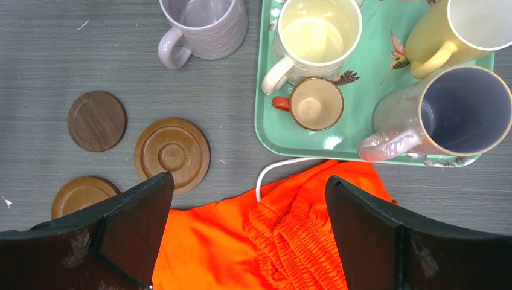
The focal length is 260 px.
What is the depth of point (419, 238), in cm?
6.7
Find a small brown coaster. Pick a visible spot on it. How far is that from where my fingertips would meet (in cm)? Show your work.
Where the fingertips would meet: pixel (247, 180), depth ≈ 14.9 cm
Small brown coaster: pixel (86, 190), depth ≈ 37.8 cm
Ahead = object depth − fingertip depth = 37.8 − 14.9 = 22.9 cm
Right of the fingertips ≈ -24.1 cm
Down from the fingertips ≈ 4.4 cm
Distance = √(ahead² + right² + down²) = √(22.9² + (-24.1)² + 4.4²) = 33.5 cm
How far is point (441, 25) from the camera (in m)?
0.267
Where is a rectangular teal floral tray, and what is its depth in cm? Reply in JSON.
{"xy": [390, 15], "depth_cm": 36.0}
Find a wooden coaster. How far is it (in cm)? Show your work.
Position in the image: (171, 148)
Opposite edges: (138, 138), (207, 170)
Apparent size = √((207 − 138)² + (170 − 138)²) = 76 px
Real size ≈ 10.9 cm
Depth = focal length × real size ÷ apparent size = 260 × 10.9 ÷ 76 = 37.3 cm
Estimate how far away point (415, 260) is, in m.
0.069
